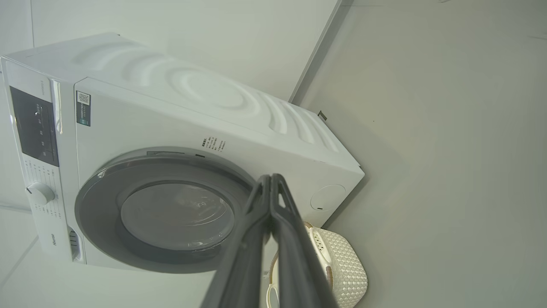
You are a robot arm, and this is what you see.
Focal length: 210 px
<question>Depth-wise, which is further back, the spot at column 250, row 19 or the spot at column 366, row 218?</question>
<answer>Between the spot at column 250, row 19 and the spot at column 366, row 218, the more distant from the lens is the spot at column 250, row 19.</answer>
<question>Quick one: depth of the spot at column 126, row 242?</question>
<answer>The depth of the spot at column 126, row 242 is 57.0 cm.</answer>
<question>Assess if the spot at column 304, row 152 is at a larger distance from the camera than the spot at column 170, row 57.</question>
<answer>no</answer>
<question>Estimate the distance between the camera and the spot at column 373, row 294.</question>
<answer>Judging by eye, the spot at column 373, row 294 is 49.3 cm from the camera.</answer>
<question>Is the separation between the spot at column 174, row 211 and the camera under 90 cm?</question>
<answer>yes</answer>
